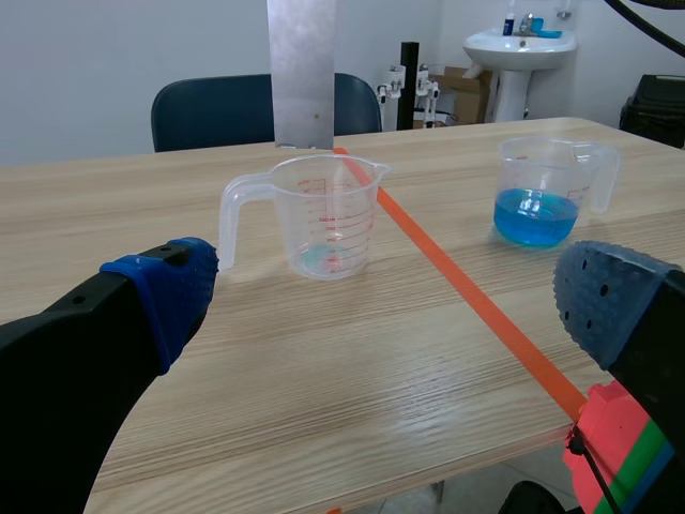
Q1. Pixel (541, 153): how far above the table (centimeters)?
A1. Its height is 7.3 cm.

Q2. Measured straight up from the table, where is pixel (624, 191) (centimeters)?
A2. Its height is 0.0 cm.

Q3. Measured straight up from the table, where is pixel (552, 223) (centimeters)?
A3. It's 3.0 cm up.

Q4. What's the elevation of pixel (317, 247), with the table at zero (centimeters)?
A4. Its height is 3.3 cm.

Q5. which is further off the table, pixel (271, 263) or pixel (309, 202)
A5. It's pixel (309, 202).

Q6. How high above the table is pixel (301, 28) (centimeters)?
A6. It's 19.1 cm up.

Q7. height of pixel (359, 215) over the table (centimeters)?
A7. Its height is 6.1 cm.

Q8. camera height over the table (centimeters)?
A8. It's 21.1 cm up.

